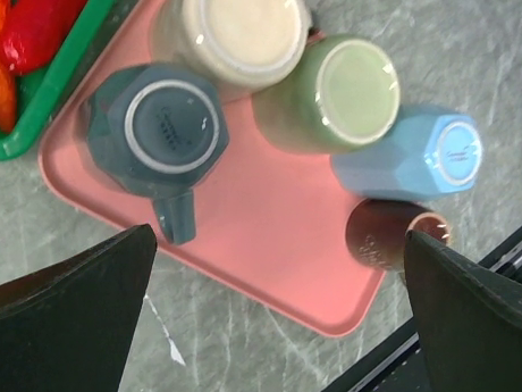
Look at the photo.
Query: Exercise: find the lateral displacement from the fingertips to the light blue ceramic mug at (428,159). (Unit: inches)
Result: right 3.9
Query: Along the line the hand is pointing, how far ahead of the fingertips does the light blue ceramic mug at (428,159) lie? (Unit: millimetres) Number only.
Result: 134
